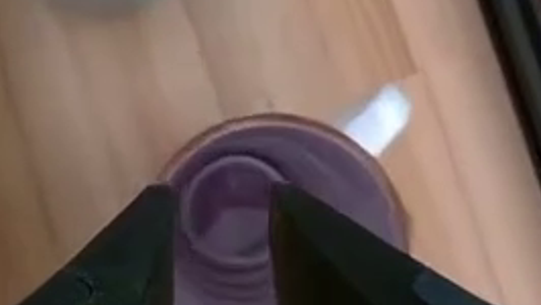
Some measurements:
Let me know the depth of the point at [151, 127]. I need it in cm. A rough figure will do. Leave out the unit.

30

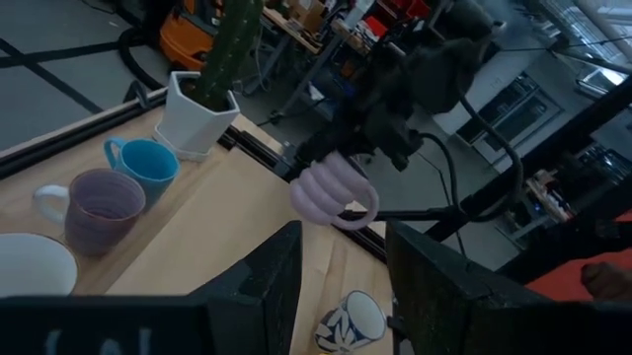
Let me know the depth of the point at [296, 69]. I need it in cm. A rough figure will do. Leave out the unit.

354

